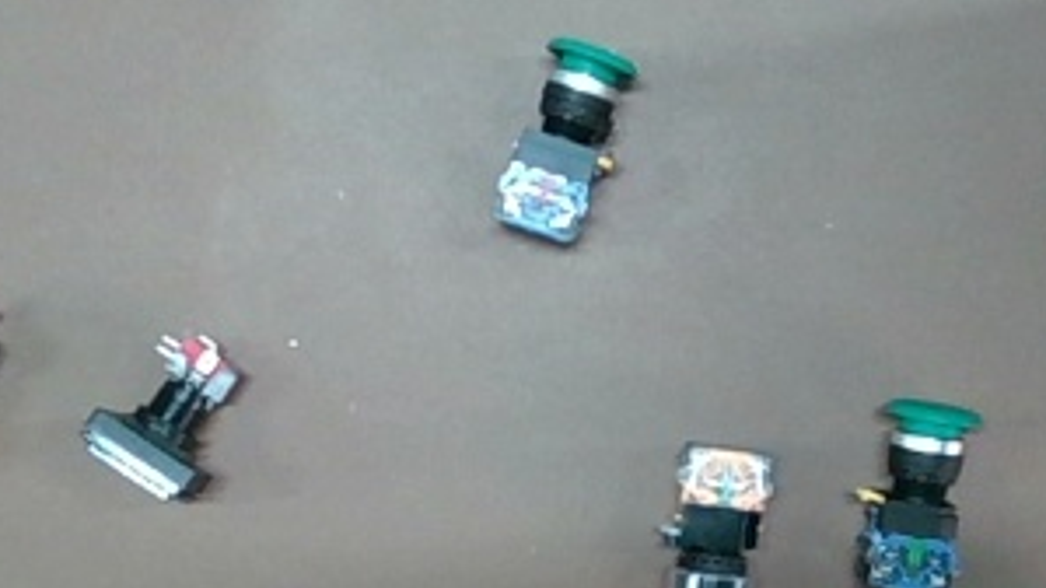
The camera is fifty-eight centimetres above the table.
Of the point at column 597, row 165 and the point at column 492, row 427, the point at column 492, row 427 is lower.
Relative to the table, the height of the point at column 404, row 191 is zero centimetres.
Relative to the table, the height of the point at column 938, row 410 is two centimetres.
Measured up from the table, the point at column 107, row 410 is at two centimetres.
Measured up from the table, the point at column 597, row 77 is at three centimetres.
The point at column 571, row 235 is two centimetres above the table.
